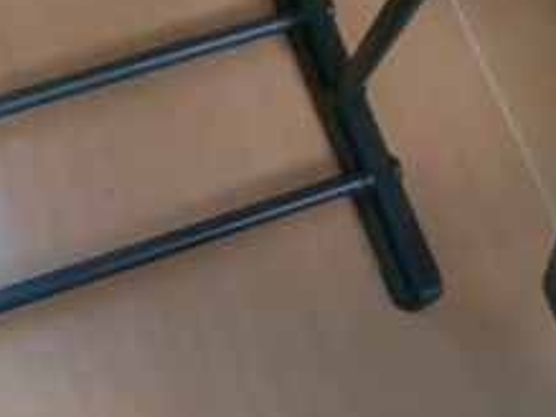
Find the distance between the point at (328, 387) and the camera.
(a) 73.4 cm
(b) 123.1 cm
a
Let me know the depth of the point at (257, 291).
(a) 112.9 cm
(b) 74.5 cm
b
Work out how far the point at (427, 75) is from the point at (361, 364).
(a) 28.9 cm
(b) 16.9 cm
a
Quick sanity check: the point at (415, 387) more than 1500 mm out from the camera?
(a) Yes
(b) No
b
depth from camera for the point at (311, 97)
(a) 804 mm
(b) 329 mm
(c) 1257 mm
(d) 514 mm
a
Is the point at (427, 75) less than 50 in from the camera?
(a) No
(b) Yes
b
